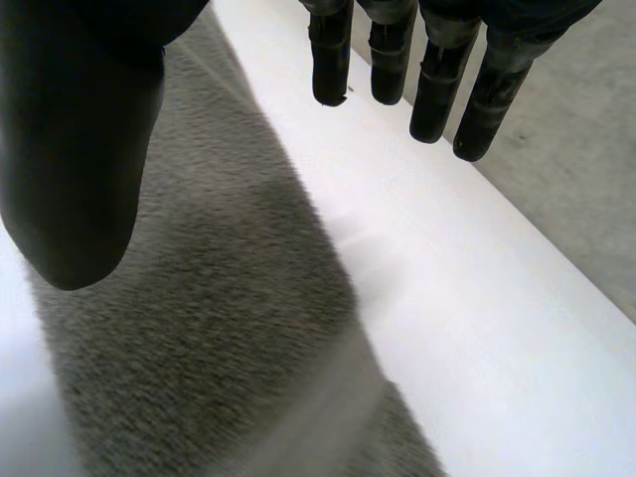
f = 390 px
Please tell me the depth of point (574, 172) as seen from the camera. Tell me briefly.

Depth: 54.9 cm.

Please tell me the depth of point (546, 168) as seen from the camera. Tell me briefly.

Depth: 56.9 cm.

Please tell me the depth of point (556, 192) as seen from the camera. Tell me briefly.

Depth: 56.6 cm.

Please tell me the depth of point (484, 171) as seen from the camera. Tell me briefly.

Depth: 62.1 cm.

